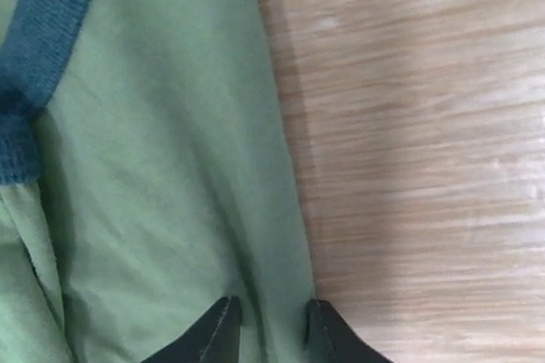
Along the gripper's pointing axis, does a displacement of 0.8 centimeters leave the fingertips short of the plane level with the green cloth located at (161, 212)? Return a boolean. Answer: True
to avoid bumping into the green cloth located at (161, 212), should the gripper go left or right? Answer: Right.
